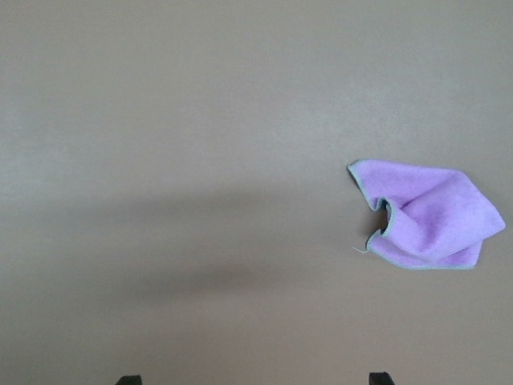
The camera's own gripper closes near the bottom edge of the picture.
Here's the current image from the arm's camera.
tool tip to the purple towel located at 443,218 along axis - 30.5 cm.
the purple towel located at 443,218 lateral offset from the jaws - Right by 20.7 cm.
